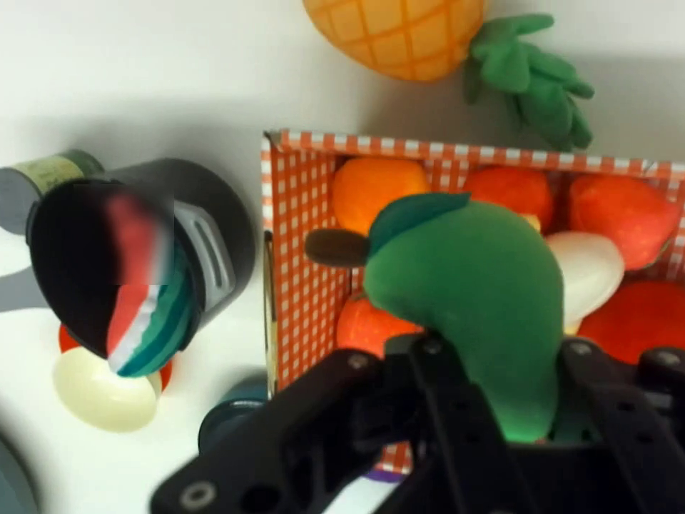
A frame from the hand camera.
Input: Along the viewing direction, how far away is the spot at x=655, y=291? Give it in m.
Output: About 0.270 metres.
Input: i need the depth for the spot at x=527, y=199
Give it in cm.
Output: About 27.2 centimetres.
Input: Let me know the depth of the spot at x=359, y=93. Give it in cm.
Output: About 31.6 centimetres.
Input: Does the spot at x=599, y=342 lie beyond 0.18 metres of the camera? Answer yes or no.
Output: Yes.
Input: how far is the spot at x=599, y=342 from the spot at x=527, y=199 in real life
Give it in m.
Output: About 0.083 metres.
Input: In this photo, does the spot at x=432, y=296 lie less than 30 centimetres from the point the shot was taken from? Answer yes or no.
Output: Yes.
